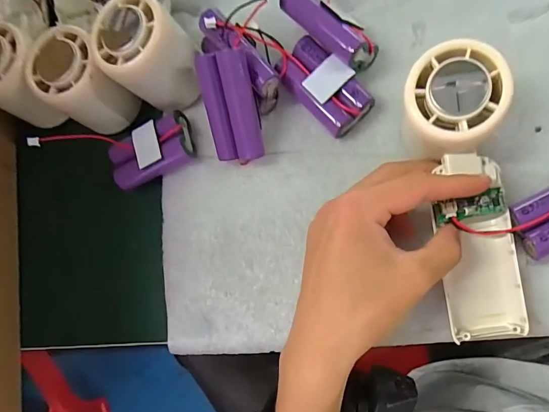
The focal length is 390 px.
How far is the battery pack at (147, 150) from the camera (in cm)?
27.9
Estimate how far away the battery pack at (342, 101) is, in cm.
26.2
